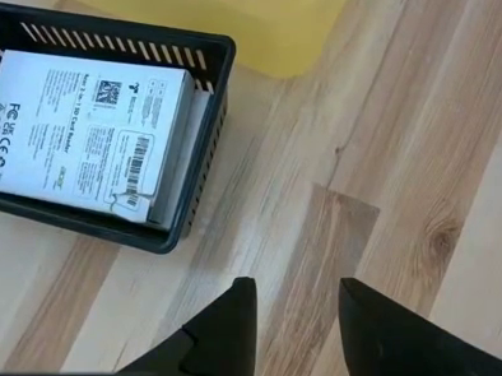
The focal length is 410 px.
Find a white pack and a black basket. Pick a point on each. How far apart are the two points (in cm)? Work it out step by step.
White pack: at (86, 117), depth ≈ 22.5 cm
Black basket: at (12, 26), depth ≈ 23.7 cm
Difference across the image ≈ 7.5 cm
Depth difference = 23.7 - 22.5 = 1.2 cm
Total distance = sqrt(difference across the image^2 + depth difference^2) = sqrt(7.5^2 + 1.2^2) = 7.6 cm
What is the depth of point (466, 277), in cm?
21.8
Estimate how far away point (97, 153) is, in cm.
22.1
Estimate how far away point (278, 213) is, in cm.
23.9
